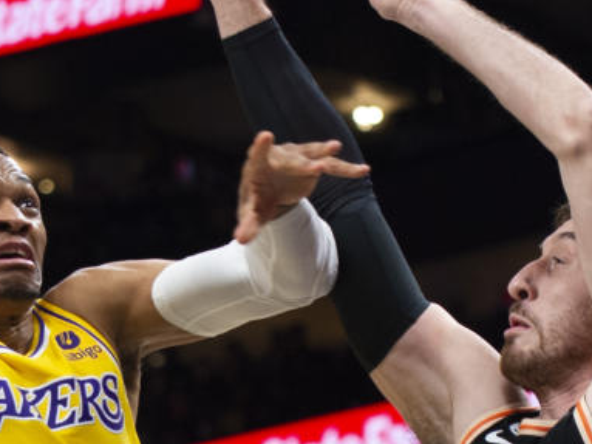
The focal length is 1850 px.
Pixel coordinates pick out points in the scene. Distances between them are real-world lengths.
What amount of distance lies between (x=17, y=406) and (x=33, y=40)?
44.4ft

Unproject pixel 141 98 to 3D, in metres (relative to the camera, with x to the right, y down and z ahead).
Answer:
(-1.72, -1.37, 20.47)

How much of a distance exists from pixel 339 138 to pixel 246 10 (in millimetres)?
373

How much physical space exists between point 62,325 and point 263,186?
0.77 m

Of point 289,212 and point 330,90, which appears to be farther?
point 330,90

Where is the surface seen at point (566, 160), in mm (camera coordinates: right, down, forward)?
(495, -113, 3402)

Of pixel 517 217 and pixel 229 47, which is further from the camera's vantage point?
pixel 517 217

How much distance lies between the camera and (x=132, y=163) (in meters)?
21.0

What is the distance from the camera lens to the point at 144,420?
54.1ft

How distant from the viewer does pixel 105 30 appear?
55.1 feet

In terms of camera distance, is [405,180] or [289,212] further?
[405,180]

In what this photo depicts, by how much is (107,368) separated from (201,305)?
10.0 inches

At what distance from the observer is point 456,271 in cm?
1939

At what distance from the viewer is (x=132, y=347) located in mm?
4178

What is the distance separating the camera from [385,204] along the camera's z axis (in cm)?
1668

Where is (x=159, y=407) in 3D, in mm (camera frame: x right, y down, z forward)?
(-1193, 1627, 16174)

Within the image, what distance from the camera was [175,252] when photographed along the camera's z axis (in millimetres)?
16770

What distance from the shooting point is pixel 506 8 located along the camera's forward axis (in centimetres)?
1886

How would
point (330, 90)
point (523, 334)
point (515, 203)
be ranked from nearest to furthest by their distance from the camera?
point (523, 334), point (515, 203), point (330, 90)

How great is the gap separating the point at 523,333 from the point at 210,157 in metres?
17.0

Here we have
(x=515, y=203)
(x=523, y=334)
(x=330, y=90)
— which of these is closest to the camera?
(x=523, y=334)

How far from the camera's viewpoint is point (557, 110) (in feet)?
11.3

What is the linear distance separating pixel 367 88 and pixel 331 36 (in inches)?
71.1
